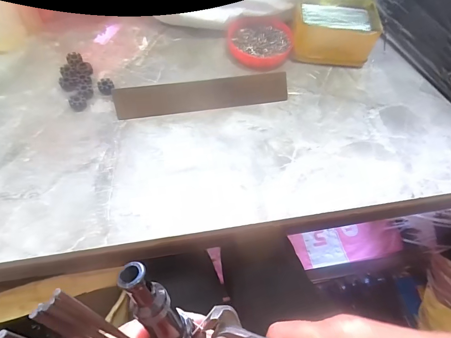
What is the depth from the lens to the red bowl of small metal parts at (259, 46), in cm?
44.7
